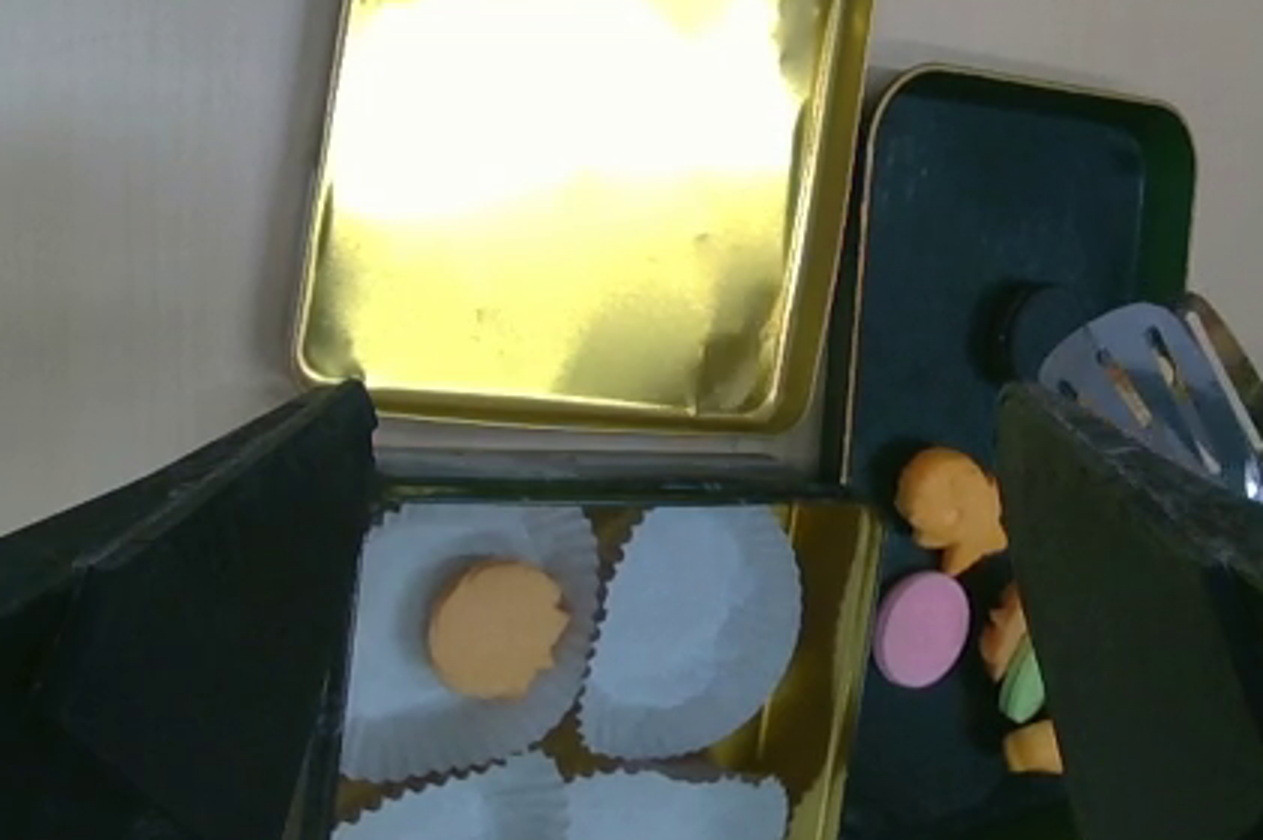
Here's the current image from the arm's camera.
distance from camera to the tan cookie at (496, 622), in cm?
about 33.6 cm
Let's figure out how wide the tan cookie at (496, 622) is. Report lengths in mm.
about 38 mm
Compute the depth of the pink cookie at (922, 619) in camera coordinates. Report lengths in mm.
about 446 mm
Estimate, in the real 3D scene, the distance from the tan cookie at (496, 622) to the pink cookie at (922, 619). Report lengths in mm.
about 181 mm
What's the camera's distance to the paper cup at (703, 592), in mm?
about 383 mm
